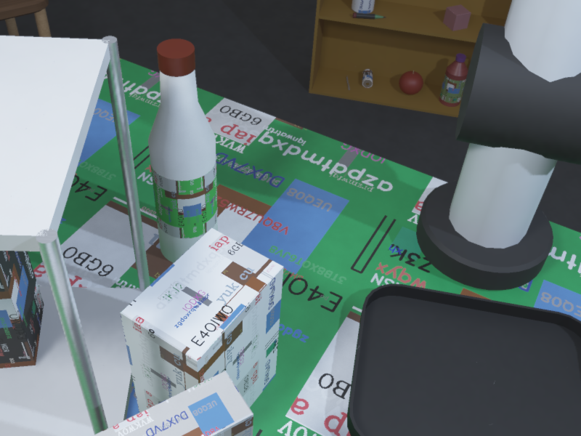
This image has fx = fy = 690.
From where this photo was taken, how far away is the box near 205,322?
Roughly 46.7 centimeters.

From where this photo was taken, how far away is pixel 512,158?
Roughly 61.0 centimeters.

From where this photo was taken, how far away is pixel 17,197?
Roughly 35.7 centimeters.

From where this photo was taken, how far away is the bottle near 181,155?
Roughly 59.6 centimeters.

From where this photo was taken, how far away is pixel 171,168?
Roughly 60.5 centimeters.

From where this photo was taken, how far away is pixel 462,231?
Roughly 69.6 centimeters.

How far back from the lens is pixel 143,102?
Roughly 88.7 centimeters.

